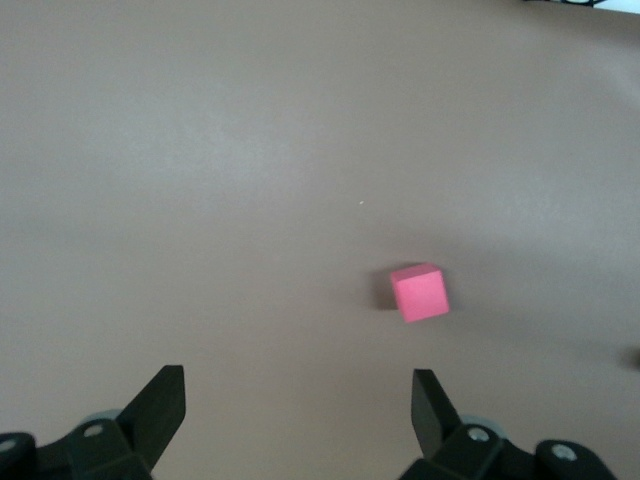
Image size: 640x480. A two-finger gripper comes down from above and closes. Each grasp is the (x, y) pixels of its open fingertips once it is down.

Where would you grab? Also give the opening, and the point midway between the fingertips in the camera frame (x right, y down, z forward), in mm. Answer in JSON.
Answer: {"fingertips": [[389, 297], [446, 283]], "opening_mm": 82, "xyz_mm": [134, 66, 549]}

